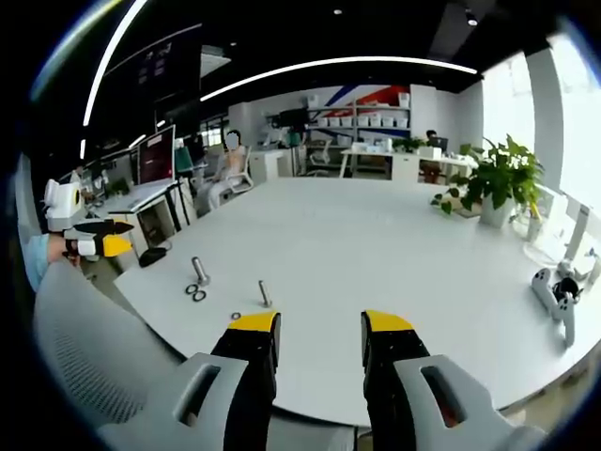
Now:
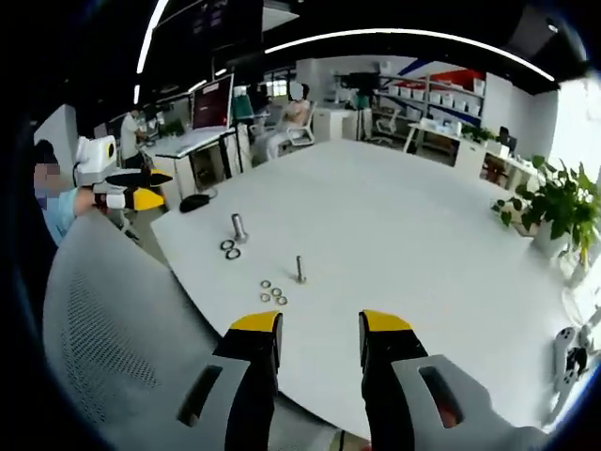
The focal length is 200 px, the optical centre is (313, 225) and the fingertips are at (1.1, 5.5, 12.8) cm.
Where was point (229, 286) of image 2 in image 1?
[202, 324]
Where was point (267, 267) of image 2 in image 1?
[233, 301]
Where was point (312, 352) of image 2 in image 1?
[296, 364]
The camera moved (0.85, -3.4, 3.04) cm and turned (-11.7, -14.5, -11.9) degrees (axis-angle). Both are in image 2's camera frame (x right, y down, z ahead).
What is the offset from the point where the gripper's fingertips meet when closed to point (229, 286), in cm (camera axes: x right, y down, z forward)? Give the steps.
In image 1: (202, 324)
Lens distortion: too large to triangulate
Depth by eye ≈ 33.3 cm
Right of the camera ≈ -15.4 cm
Down from the camera ≈ 11.2 cm
From the fingertips = (right, down, depth) - fingertips = (-15.4, 11.2, 33.3) - (1.1, 5.5, 12.8) = (-16.5, 5.7, 20.5) cm
Would the fingertips close on that exact spot? no
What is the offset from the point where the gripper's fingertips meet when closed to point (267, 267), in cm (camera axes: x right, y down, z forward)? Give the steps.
In image 1: (233, 301)
Lens distortion: too large to triangulate
Depth by eye ≈ 37.2 cm
Right of the camera ≈ -8.9 cm
Down from the camera ≈ 8.0 cm
From the fingertips = (right, down, depth) - fingertips = (-8.9, 8.0, 37.2) - (1.1, 5.5, 12.8) = (-10.0, 2.5, 24.4) cm
Would the fingertips close on that exact spot? no
